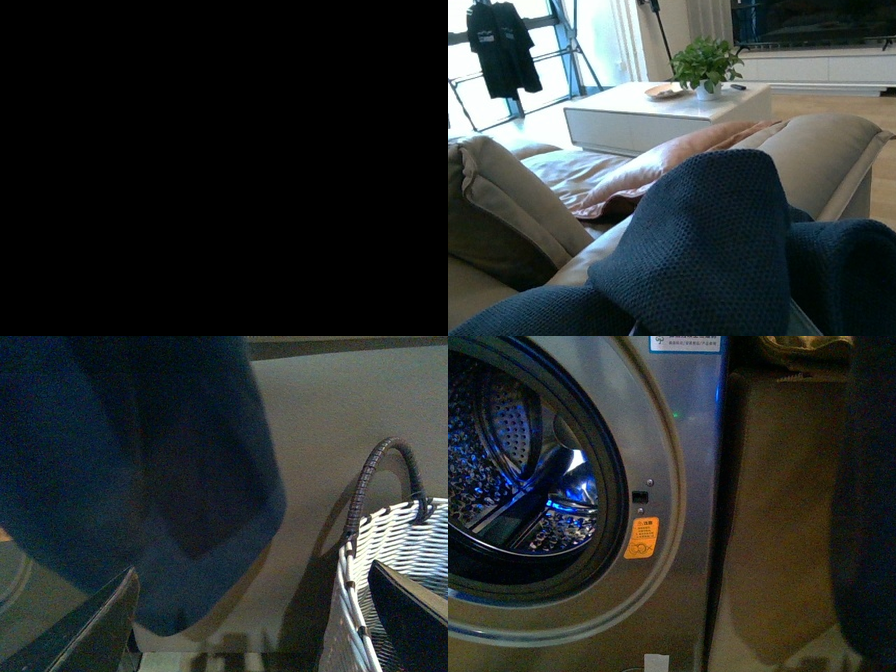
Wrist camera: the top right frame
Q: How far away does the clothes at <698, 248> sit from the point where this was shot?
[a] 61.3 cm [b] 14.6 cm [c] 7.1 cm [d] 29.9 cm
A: c
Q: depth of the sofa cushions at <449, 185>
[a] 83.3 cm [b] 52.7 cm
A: b
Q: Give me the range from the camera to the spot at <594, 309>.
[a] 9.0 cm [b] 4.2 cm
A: a
